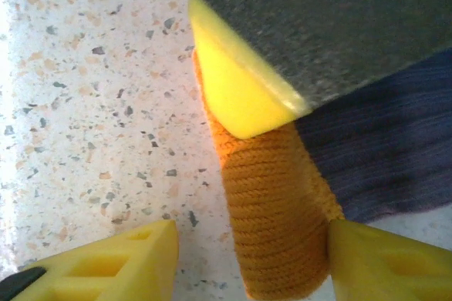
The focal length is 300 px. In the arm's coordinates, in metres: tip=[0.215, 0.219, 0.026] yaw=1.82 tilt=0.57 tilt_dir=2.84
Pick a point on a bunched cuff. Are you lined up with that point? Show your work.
Bunched cuff: at (270, 227)
Going straight down, the gripper lands at: (252, 235)
Error right in the image ≈ 0.001 m
Error up in the image ≈ 0.006 m
Image right, in the arm's axes = (cos(yaw), sin(yaw)) = (cos(1.82), sin(1.82)) = (-0.247, 0.969)
Image up, in the arm's axes = (-sin(yaw), cos(yaw)) = (-0.969, -0.247)
Move = error right * image right + error up * image up = 0.001 * (-0.247, 0.969) + 0.006 * (-0.969, -0.247) = (-0.006, -0.001) m
Target = tip + move = (0.215, 0.219) + (-0.006, -0.001) = (0.209, 0.218) m
Length of the move = sqrt((-0.006)^2 + (-0.001)^2) = 0.006 m
Lined up (within 0.02 m)? 0.006 < 0.02, so yes
